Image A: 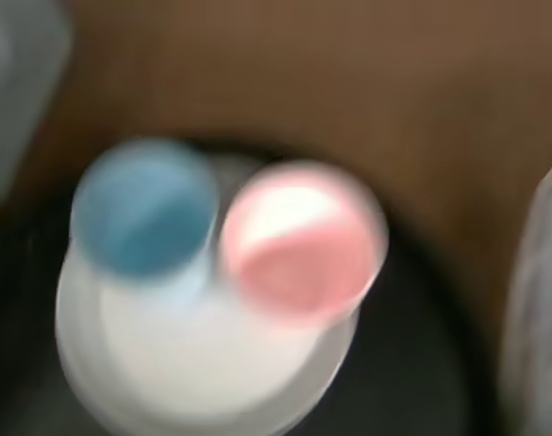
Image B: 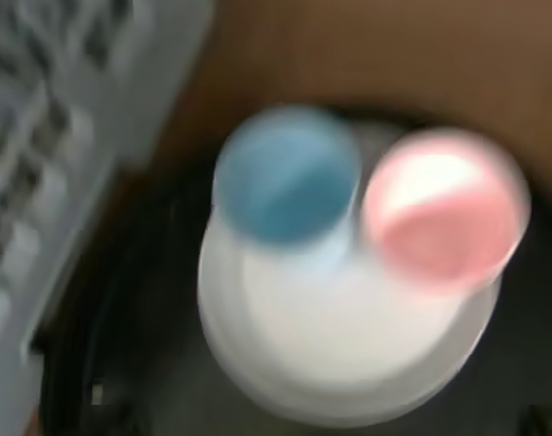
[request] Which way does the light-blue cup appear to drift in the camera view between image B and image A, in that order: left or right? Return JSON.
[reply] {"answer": "left"}
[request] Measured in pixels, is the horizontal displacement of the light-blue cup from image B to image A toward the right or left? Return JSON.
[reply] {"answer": "left"}
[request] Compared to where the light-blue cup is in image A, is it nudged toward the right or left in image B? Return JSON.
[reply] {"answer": "right"}
